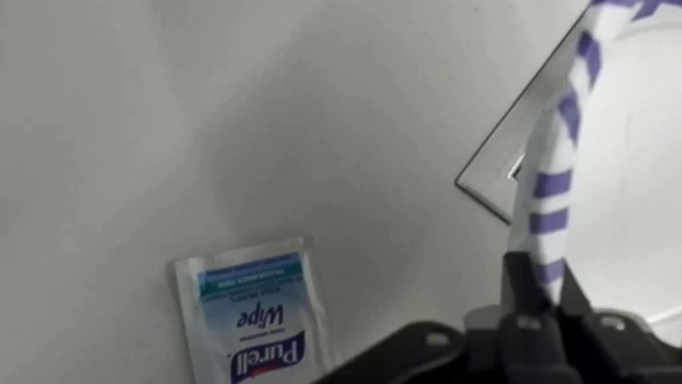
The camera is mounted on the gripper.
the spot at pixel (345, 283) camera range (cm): 25
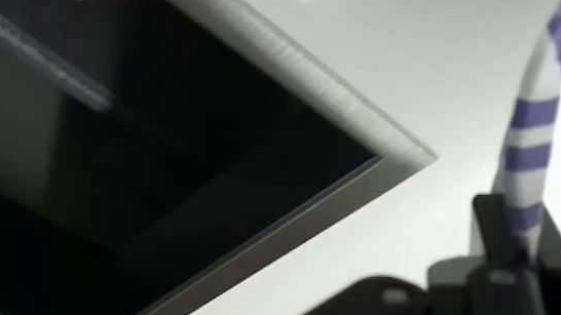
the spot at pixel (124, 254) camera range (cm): 40
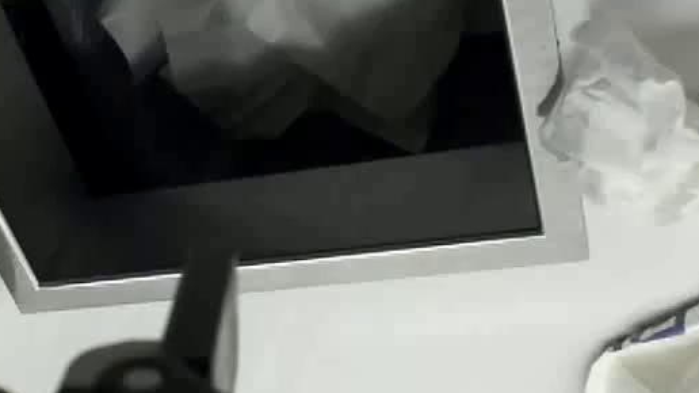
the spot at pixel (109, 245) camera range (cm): 51
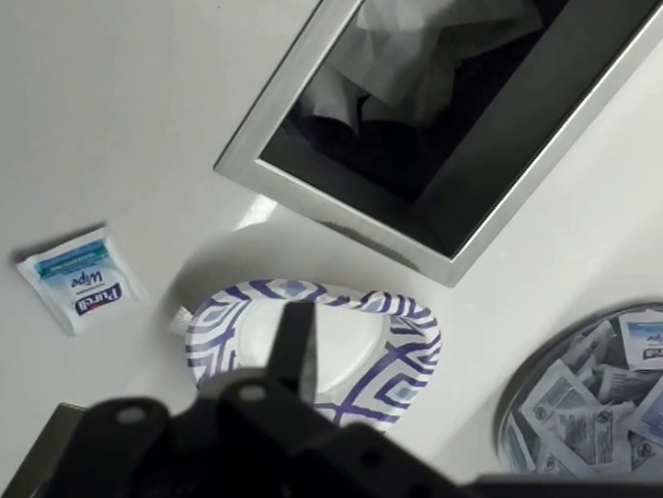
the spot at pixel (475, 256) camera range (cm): 45
